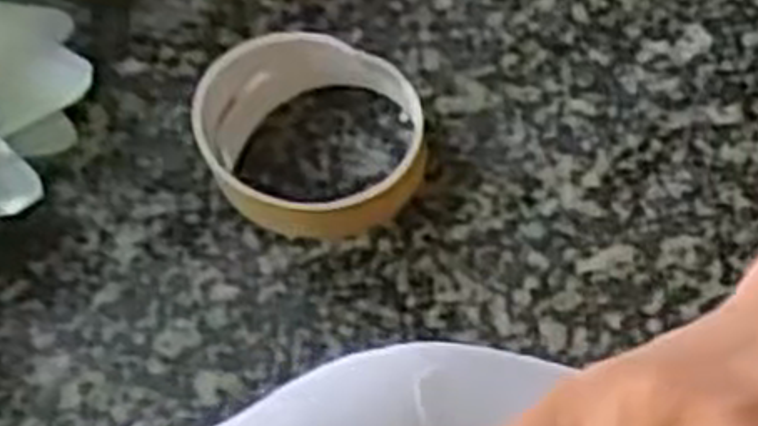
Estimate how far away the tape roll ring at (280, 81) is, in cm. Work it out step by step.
Opposite edges: (192, 133), (426, 133)
Physical size ≈ 5.8 cm
Size in the image = 426 - 192 = 234 px
Focal length ≈ 1330 px
Depth = focal length * physical size / size in the image = 1330 * 5.8 / 234 = 33.0 cm
